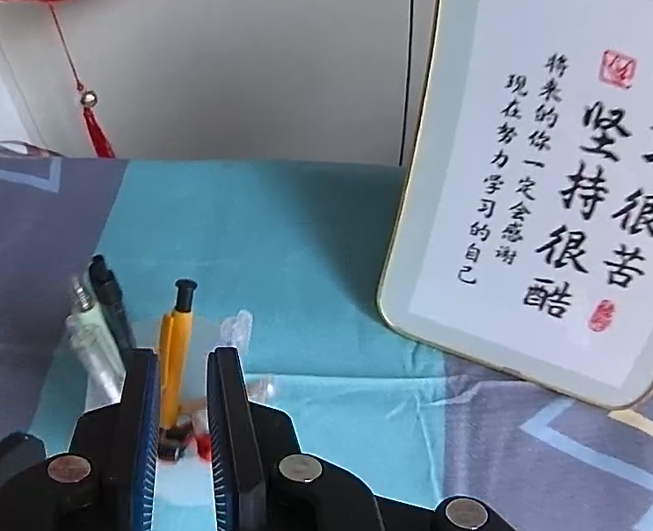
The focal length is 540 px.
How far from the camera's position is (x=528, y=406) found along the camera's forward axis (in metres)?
0.312

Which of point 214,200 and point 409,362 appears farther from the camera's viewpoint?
point 214,200

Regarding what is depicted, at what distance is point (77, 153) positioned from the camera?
73.0 centimetres

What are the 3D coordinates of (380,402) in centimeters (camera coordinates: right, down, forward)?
(3.5, 8.1, 31.7)

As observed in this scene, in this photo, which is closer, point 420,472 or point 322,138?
point 420,472

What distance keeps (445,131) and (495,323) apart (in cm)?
11.7

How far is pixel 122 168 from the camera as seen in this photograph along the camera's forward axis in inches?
17.14

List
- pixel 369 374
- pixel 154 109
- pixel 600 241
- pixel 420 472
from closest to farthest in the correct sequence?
pixel 600 241, pixel 420 472, pixel 369 374, pixel 154 109

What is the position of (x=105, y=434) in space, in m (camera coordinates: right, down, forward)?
(-0.038, 0.031, 0.087)

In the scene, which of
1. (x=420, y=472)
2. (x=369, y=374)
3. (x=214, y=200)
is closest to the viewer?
(x=420, y=472)

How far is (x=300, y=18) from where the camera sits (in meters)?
0.538

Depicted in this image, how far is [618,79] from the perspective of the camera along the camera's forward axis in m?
0.235

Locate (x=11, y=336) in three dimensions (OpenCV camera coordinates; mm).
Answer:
(-217, 54, 333)

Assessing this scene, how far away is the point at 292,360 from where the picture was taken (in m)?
0.333

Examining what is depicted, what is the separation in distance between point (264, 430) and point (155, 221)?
0.333 metres

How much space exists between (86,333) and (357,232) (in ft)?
0.753

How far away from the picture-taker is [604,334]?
291 millimetres

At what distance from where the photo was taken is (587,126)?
0.251 m

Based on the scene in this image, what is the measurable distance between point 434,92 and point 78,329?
8.23 inches

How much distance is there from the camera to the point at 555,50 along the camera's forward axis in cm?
24.1

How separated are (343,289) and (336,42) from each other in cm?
32.2

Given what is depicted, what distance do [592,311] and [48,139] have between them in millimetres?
737
